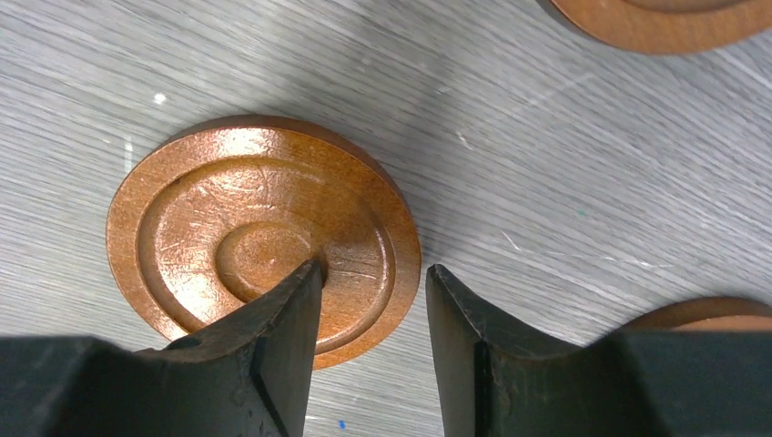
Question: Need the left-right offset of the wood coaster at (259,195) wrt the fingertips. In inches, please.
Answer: Left by 1.4 inches.

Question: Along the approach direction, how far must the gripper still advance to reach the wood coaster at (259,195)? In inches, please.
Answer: 0.3 inches.

